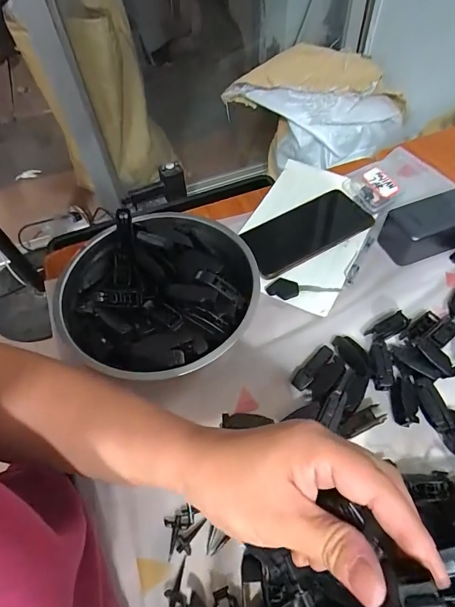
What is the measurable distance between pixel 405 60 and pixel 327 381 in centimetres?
102.7

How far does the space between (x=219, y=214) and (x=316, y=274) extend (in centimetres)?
16.0

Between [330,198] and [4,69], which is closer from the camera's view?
[330,198]

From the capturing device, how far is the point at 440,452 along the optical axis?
0.333 metres

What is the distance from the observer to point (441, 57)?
0.984 meters

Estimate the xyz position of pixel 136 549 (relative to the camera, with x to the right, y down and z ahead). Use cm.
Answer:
(-7.0, 19.2, 29.0)

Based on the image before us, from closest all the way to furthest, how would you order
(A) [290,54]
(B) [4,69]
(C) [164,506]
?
(C) [164,506] → (A) [290,54] → (B) [4,69]

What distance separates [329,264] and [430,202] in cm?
13.9

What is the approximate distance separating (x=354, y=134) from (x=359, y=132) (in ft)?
0.045

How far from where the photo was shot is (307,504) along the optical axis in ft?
0.571

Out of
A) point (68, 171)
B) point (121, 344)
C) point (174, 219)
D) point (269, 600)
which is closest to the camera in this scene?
point (269, 600)

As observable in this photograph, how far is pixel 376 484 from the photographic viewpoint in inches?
6.55

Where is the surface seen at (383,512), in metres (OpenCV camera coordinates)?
(0.068, 0.091, 0.162)

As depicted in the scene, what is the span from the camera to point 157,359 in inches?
13.31

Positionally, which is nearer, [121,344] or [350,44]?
[121,344]

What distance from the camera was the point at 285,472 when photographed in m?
0.176

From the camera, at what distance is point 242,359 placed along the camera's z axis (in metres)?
0.388

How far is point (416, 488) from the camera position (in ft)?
1.001

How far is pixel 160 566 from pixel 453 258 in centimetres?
43.4

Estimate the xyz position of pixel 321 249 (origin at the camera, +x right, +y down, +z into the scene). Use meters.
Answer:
(0.115, -0.065, 0.454)

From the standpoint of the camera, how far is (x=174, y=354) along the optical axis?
0.341 meters

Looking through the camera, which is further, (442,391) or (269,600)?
(442,391)

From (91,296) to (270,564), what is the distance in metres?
0.287
